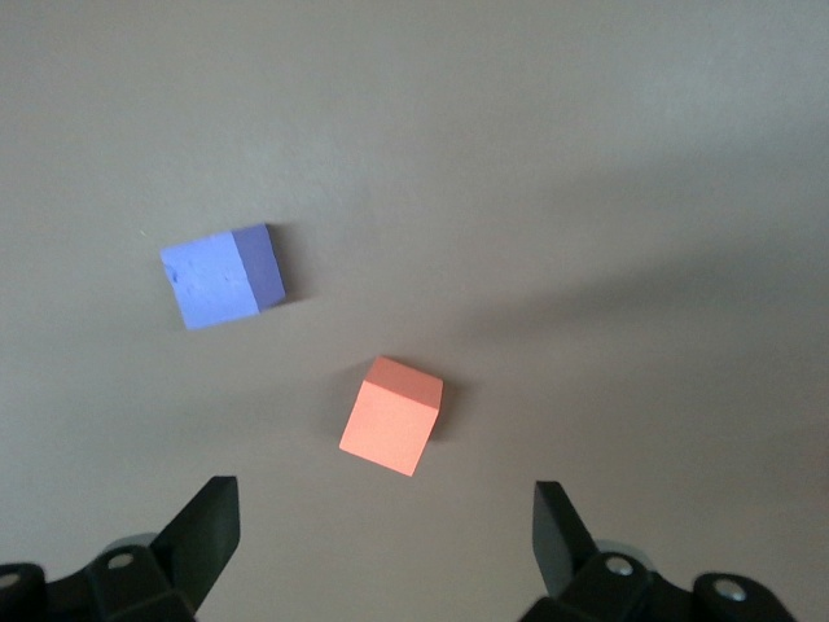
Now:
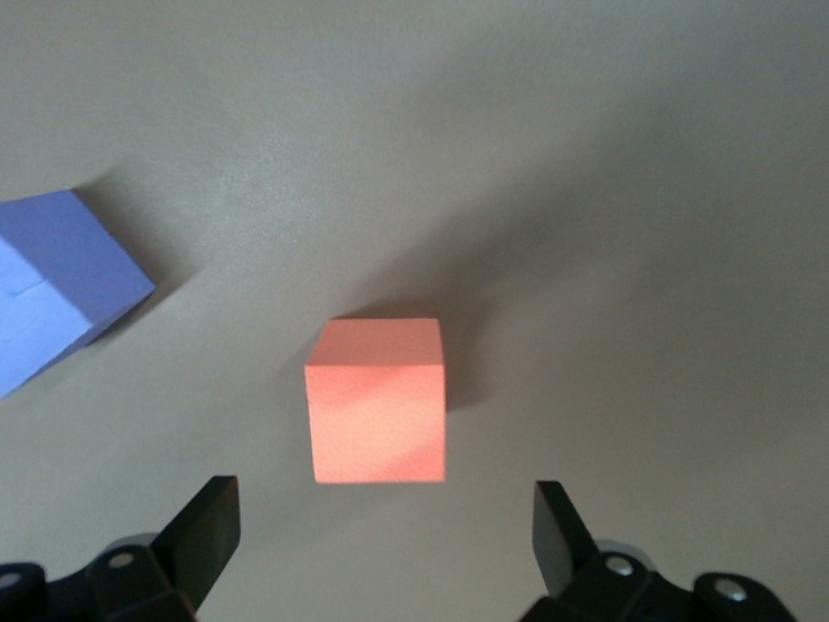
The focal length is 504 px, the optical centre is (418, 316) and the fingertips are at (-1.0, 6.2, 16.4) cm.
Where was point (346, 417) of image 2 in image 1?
[372, 417]
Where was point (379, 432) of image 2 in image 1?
[387, 433]
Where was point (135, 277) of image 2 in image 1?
[279, 286]
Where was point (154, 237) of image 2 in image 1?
[300, 268]
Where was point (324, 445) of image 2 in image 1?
[353, 428]
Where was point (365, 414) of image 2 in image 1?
[384, 419]
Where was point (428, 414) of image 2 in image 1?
[419, 433]
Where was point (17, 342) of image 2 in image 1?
[215, 305]
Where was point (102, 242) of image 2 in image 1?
[271, 261]
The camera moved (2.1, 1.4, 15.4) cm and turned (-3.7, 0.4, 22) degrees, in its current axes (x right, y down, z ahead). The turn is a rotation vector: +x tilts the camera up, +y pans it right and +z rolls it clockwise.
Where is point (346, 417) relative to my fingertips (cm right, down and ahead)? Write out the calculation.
Same point in image 1: (372, 417)
Lens distortion: small
With the camera's turn undone = (372, 417) rotated by (3.7, -0.4, -22) degrees = (404, 395)
Shift in x = 404 - 346 = 58 px
Pixels from centre = 404 - 418 = -14 px
Depth = (focal length * move right - pixels from centre * move ahead) / shift = (504 * 2.1 - (-14) * 15.4) / 58 = (1058.4 - (-215.6)) / 58 = 1274 / 58 = 22.0 cm
Right of the camera = (x - centre x) * depth / focal length = (346 - 418) * 22.0 / 504 = -3.1 cm
Down from the camera = (y - centre y) * depth / focal length = (417 - 316) * 22.0 / 504 = 4.4 cm
From the fingertips = (right, down, depth) - fingertips = (-3.1, 4.4, 22.0) - (-1.0, 6.2, 16.4) = (-2.1, -1.8, 5.6) cm
Between the fingers? no
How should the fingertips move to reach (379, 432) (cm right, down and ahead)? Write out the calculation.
Same point in image 1: (387, 433)
Lens distortion: small
With the camera's turn undone = (387, 433) rotated by (3.7, -0.4, -22) degrees = (423, 404)
Shift in x = 423 - 379 = 44 px
Pixels from centre = 423 - 418 = 5 px
Depth = (focal length * move right - pixels from centre * move ahead) / shift = (504 * 2.1 - 5 * 15.4) / 44 = (1058.4 - 77) / 44 = 981.4 / 44 = 22.3 cm
Right of the camera = (x - centre x) * depth / focal length = (379 - 418) * 22.3 / 504 = -1.7 cm
Down from the camera = (y - centre y) * depth / focal length = (432 - 316) * 22.3 / 504 = 5.1 cm
From the fingertips = (right, down, depth) - fingertips = (-1.7, 5.1, 22.3) - (-1.0, 6.2, 16.4) = (-0.7, -1.1, 5.9) cm
Between the fingers? no
